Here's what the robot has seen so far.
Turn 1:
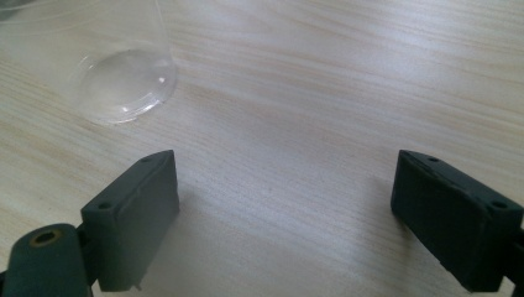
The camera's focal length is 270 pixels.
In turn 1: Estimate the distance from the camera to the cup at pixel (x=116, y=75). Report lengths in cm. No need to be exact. 12
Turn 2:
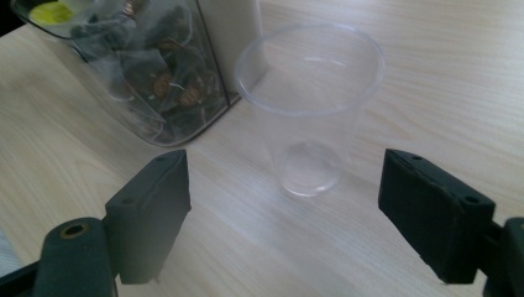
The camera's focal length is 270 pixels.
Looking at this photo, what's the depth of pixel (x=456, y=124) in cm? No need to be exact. 21
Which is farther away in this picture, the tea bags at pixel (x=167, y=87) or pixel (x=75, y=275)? tea bags at pixel (x=167, y=87)
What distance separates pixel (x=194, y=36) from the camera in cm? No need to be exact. 19
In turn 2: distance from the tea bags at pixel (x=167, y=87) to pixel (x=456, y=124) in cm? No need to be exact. 22
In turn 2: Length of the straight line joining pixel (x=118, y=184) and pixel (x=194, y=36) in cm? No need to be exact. 13
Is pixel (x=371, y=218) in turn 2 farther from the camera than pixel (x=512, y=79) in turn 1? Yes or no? yes
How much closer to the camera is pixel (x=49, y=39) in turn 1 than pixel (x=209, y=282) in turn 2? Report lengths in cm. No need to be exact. 3
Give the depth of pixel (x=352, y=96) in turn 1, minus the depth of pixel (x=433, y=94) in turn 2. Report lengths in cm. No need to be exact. -10
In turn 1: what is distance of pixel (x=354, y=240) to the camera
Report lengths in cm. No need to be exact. 10
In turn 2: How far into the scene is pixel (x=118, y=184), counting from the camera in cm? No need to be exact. 22
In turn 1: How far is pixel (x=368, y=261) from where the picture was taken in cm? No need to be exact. 9
